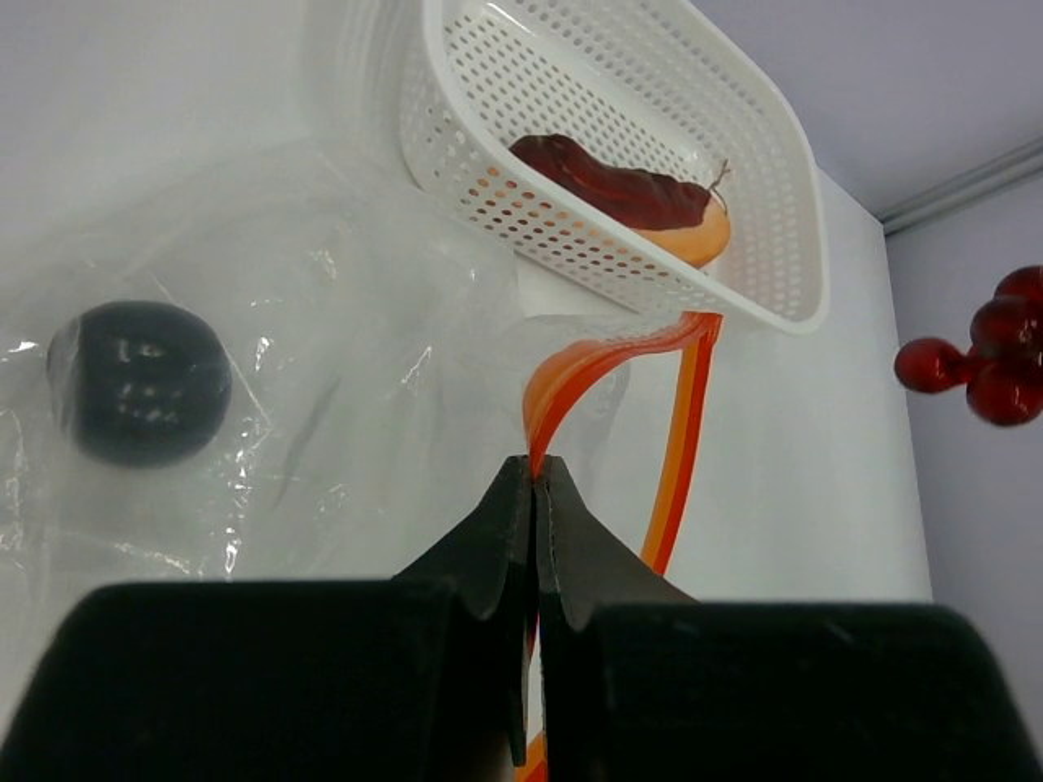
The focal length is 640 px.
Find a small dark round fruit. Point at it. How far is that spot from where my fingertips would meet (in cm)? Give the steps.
Where the fingertips would meet: at (533, 474), depth ≈ 14.9 cm
Small dark round fruit: at (139, 373), depth ≈ 23.3 cm
Ahead = object depth - fingertip depth = 23.3 - 14.9 = 8.4 cm
Right of the fingertips ≈ -14.5 cm
Down from the fingertips ≈ -2.6 cm
Total distance = sqrt(ahead^2 + right^2 + down^2) = sqrt(8.4^2 + (-14.5)^2 + (-2.6)^2) = 17.0 cm
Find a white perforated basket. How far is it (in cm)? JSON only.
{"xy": [639, 80], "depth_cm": 51.5}
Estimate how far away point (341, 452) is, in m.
0.310
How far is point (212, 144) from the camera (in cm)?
31.0
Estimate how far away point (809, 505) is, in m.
0.546
